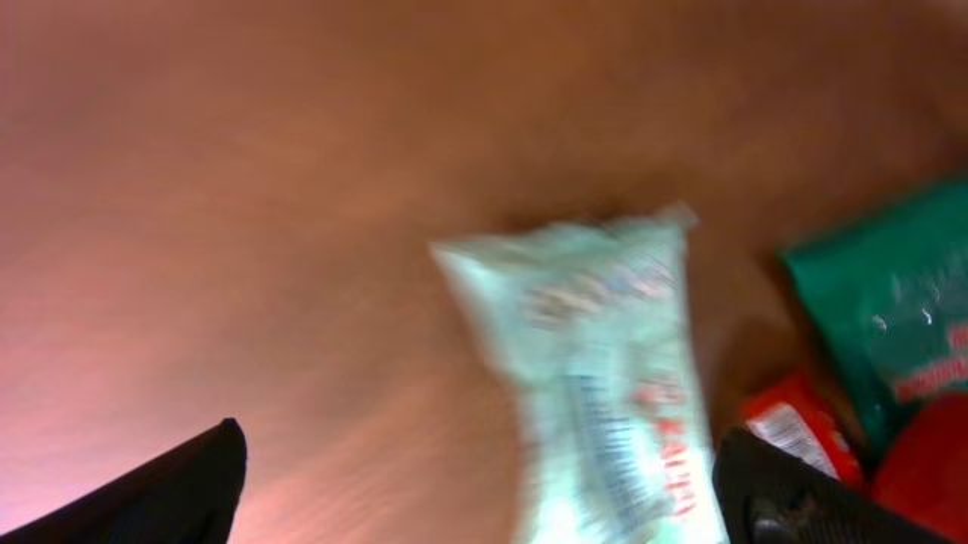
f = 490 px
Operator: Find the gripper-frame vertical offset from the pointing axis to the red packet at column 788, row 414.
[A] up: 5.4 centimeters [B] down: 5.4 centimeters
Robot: [B]
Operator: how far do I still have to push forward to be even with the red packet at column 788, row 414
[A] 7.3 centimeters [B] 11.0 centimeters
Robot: [A]
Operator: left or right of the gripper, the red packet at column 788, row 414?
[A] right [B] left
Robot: [A]
